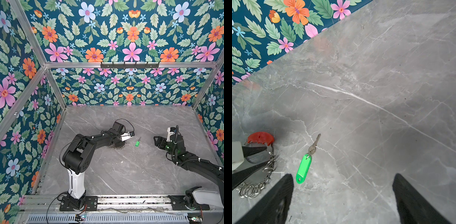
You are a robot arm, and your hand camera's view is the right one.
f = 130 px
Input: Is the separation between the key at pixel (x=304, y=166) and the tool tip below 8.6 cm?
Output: no
